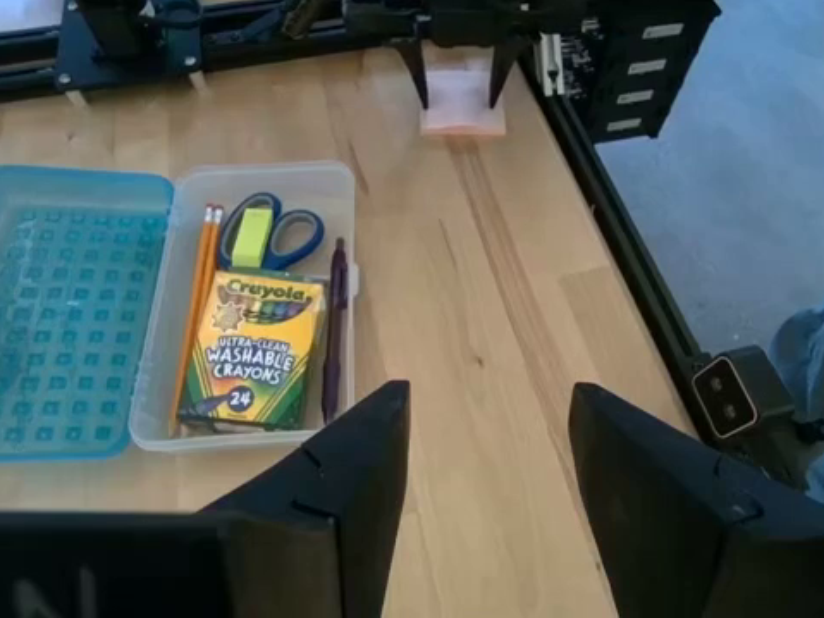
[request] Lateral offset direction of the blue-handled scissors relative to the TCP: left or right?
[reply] left
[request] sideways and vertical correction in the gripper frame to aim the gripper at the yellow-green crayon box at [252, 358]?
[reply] left 12.8 cm, down 8.9 cm
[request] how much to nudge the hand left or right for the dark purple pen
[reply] left 8.4 cm
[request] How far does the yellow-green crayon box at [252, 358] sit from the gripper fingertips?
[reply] 26.7 cm
